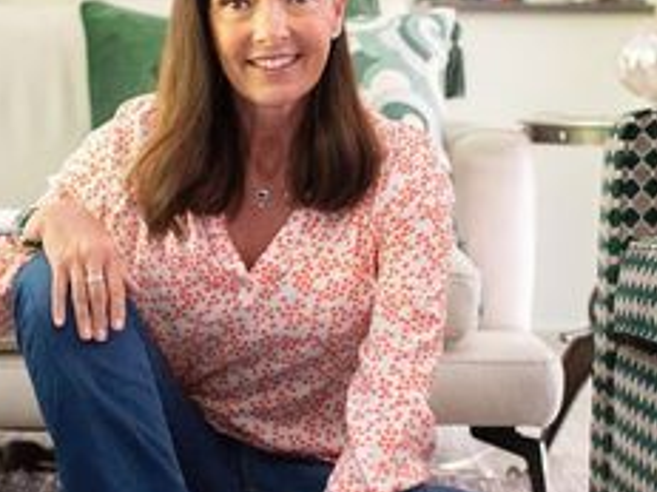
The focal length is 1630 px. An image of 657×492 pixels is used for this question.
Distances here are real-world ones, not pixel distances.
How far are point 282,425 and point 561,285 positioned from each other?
252 centimetres

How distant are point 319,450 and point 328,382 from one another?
76 mm

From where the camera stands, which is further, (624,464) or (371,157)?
(624,464)

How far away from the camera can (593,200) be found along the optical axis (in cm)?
420

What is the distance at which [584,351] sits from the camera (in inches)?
108

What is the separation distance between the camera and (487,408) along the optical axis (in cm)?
234

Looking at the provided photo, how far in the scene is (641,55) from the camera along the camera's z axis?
288 cm

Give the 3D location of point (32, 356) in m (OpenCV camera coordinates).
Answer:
(-0.30, 0.11, 1.65)

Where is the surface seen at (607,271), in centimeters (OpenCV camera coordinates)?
(37, 3, 217)

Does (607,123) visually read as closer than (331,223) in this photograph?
No

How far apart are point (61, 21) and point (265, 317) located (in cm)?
131

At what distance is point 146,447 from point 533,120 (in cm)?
154

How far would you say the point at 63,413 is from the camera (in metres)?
1.62

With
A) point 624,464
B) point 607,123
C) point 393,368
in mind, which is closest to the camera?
point 393,368

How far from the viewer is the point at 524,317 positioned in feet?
8.07

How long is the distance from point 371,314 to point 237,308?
0.47 ft

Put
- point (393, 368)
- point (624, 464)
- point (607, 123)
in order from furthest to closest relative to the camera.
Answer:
point (607, 123) > point (624, 464) > point (393, 368)

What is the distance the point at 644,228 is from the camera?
2.14 metres

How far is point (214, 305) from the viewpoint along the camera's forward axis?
68.5 inches

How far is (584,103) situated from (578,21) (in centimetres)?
20

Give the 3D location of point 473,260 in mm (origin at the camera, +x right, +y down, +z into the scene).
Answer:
(219, 21, 2466)

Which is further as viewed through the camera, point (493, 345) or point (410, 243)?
point (493, 345)

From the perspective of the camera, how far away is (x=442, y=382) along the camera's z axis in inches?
91.2
